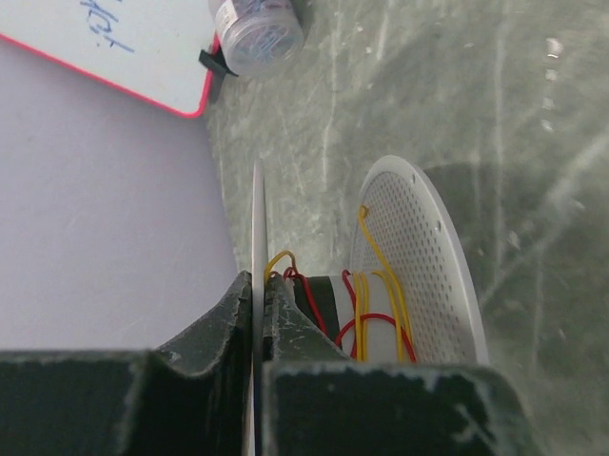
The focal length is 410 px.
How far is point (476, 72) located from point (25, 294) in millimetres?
457

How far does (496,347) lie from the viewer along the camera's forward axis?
0.21 m

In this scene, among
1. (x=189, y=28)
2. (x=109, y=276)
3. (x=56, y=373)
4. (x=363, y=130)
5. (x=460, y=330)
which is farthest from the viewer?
(x=109, y=276)

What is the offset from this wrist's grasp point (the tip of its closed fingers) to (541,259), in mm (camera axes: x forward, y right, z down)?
(38, 119, -4)

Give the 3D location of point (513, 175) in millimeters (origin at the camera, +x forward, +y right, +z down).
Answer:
(191, 94, -24)

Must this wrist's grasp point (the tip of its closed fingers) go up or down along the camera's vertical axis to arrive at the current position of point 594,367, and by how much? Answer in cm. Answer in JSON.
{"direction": "down", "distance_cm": 4.0}

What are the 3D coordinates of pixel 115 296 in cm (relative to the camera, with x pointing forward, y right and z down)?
(45.7, -21.7, 7.9)

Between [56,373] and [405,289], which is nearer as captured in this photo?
[56,373]

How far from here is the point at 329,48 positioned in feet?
0.93

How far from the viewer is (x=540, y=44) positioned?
0.17m

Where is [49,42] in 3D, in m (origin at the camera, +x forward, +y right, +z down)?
(0.420, -0.271, -0.198)

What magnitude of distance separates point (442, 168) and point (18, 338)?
439mm

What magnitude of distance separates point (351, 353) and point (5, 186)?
0.43 m

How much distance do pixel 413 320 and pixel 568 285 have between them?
68 millimetres

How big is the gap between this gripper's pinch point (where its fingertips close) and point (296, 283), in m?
0.05

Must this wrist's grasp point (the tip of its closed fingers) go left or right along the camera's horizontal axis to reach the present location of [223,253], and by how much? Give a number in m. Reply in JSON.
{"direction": "left", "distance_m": 0.091}

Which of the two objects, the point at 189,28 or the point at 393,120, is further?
the point at 189,28

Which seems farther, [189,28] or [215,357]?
[189,28]

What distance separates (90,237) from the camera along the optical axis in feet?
1.49

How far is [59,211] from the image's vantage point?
442 millimetres

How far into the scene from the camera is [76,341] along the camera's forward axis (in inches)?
16.99

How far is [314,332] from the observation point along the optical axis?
0.296ft

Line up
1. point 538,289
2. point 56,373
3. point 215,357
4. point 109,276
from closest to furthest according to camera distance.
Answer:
point 56,373
point 215,357
point 538,289
point 109,276

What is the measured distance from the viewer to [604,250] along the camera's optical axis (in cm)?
16.5

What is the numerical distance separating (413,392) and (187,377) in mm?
22

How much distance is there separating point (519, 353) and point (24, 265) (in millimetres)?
457

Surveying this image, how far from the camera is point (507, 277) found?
20.2 cm
